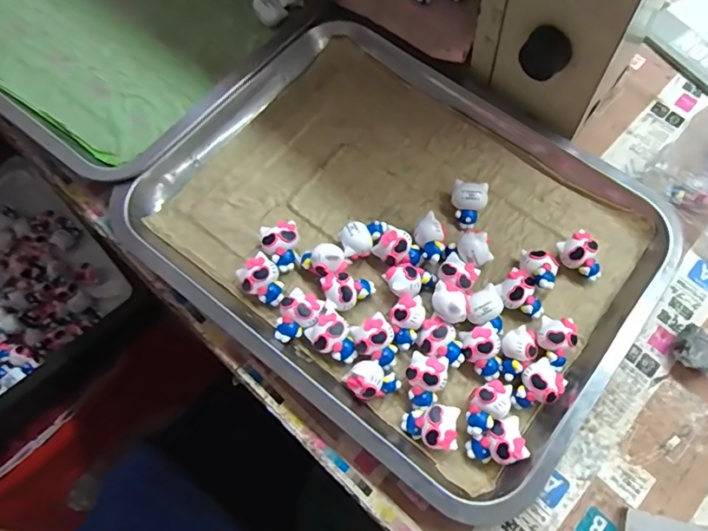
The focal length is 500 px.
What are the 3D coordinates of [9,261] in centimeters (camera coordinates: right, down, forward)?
(-40.3, -0.5, 65.9)

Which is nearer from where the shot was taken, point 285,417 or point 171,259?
point 285,417

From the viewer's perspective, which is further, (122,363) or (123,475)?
(122,363)

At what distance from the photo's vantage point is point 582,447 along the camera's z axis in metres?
0.30

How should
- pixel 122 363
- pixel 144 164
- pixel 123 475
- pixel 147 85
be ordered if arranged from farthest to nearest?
pixel 122 363, pixel 123 475, pixel 147 85, pixel 144 164

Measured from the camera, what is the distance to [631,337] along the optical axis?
303 mm

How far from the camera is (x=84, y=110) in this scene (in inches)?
17.01

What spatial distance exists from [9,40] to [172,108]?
0.16m

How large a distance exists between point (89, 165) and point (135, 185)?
3.7 centimetres

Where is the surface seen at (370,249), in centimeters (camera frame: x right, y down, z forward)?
(1.3, -1.1, 35.1)

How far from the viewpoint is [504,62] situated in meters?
0.37

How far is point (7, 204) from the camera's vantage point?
69.6 centimetres

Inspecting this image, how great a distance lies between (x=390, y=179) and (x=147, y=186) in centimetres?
17.8

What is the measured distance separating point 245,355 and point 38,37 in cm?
34.8

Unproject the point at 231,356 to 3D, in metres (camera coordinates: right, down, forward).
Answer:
(-0.079, 0.060, 0.349)

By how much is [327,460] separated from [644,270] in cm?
24.6

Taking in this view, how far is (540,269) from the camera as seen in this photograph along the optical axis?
322 millimetres

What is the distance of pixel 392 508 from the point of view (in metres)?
0.30

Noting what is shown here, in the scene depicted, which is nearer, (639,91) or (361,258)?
(361,258)

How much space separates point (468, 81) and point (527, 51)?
0.289ft

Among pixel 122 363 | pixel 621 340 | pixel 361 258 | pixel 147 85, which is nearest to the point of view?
pixel 621 340

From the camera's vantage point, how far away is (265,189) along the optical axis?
391mm

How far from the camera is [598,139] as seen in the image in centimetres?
38.4
